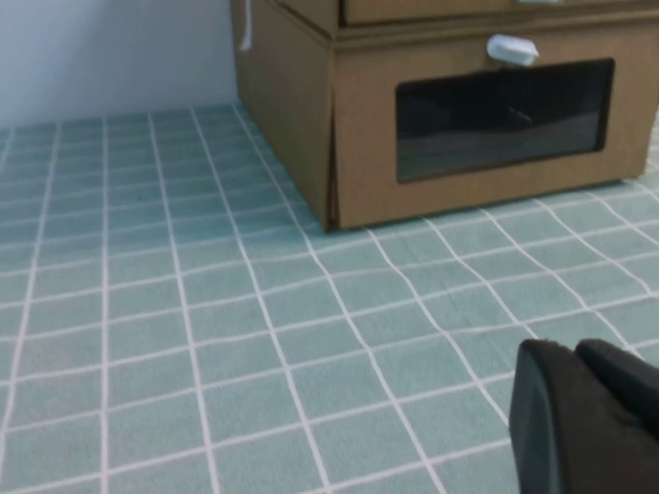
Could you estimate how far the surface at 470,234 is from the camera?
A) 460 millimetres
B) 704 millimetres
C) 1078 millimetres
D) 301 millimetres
A)

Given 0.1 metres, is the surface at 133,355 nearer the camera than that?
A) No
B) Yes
A)

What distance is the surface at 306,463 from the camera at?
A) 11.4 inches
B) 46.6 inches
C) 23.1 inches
A)

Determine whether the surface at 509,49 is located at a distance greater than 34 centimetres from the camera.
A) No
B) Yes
B)

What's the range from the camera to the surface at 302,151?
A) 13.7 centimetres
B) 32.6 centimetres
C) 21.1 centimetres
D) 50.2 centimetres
D)

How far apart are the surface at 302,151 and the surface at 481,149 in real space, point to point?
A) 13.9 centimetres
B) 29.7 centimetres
A)

